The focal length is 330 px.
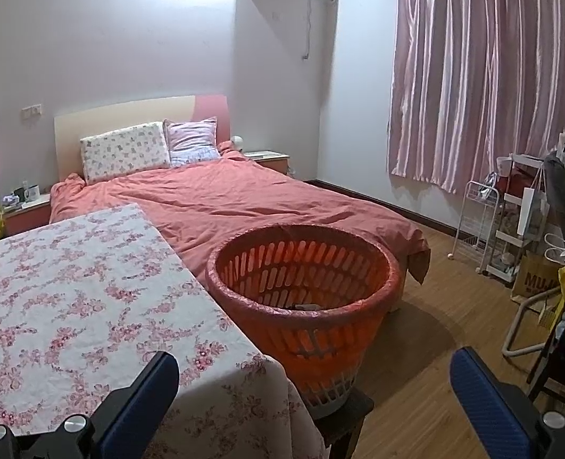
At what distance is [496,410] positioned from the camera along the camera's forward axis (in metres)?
0.066

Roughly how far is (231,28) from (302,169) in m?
1.641

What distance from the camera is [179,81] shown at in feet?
7.939

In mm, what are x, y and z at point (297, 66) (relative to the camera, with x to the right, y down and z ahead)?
(110, -1641, 3013)

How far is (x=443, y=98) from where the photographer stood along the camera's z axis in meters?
2.154

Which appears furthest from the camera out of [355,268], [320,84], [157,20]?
[320,84]

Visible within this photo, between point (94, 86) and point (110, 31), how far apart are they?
1.492ft

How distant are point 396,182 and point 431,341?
5.868 feet

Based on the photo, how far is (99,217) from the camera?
62.4 cm

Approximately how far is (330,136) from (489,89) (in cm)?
174.3

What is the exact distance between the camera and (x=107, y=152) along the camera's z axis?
80.45 inches

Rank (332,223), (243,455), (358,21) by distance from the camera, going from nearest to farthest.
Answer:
(243,455) < (332,223) < (358,21)

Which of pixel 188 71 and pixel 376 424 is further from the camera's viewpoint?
pixel 188 71

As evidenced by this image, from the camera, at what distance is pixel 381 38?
2.543 meters

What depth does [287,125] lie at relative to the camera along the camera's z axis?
3164 mm

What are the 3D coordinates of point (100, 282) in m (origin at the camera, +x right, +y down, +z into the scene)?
(-0.250, 0.065, 0.396)

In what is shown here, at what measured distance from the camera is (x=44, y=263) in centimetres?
44.1

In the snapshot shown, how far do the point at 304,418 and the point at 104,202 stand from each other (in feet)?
5.480

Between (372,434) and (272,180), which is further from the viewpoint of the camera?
(272,180)

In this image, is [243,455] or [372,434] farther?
[372,434]

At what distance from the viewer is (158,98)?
2.367 m

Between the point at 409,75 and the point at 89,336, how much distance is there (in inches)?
109.32

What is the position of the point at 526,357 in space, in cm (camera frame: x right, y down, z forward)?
(109.8, 56.0, 110.0)
